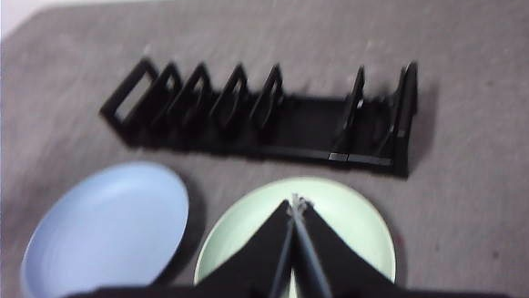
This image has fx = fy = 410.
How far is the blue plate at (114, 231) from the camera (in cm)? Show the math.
True span ≈ 19.4 cm
Opposite edges: (24, 254), (188, 209)
Apparent span = √((188 − 24)² + (254 − 209)²) = 170 px
Depth = focal length × true span ÷ apparent span = 410 × 19.4 ÷ 170 = 46.8 cm
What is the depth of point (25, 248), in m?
0.517
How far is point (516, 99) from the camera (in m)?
0.511
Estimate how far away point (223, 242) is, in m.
0.462
